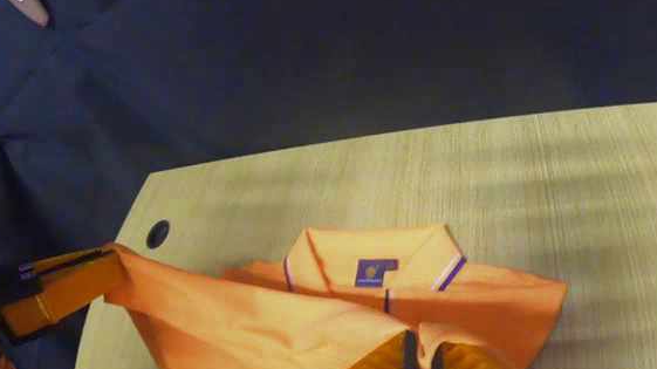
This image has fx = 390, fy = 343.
Can you tell how much farther the camera is from the spot at pixel (377, 243) than from the spot at pixel (556, 206)?
[A] 8 centimetres
[B] 6 centimetres
[C] 13 centimetres

B

What's the distance from my viewpoint to the spot at pixel (244, 197)?
[A] 47 centimetres
[B] 11 centimetres
[C] 29 centimetres
[D] 17 centimetres

A

Tell me the distance from the camera to the spot at pixel (617, 315).
[A] 19 centimetres
[B] 13 centimetres
[C] 28 centimetres

A

Give me the range from the camera to the spot at pixel (632, 349).
[A] 9 centimetres
[B] 17 centimetres

B

how far is the spot at pixel (377, 243) from the spot at pixel (244, 197) in real life
[A] 6 centimetres
[B] 21 centimetres
[C] 12 centimetres

B

